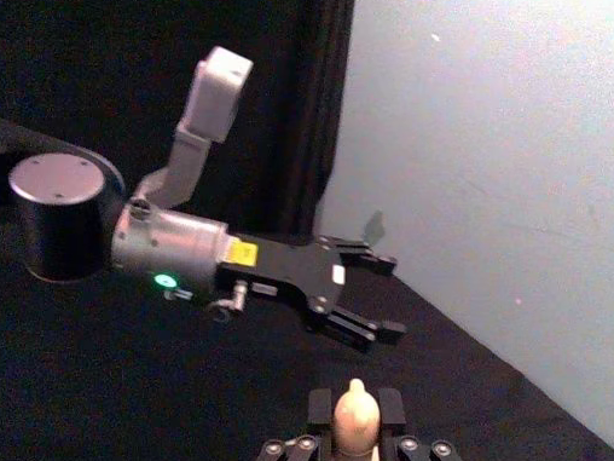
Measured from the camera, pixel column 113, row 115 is 86 centimetres away.
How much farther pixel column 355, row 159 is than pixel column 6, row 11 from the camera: 17 centimetres.
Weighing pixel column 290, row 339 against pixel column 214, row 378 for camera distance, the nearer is pixel column 214, row 378.
